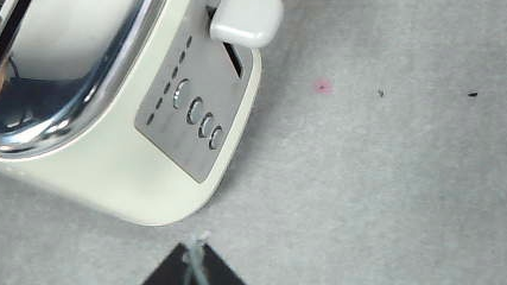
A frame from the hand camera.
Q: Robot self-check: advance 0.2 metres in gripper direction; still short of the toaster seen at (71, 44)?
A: No.
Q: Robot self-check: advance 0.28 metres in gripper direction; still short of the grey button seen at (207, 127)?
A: No.
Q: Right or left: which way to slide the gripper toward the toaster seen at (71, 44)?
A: left
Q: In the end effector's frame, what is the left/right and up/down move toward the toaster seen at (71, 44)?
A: 0.048 metres to the left, 0.037 metres up.
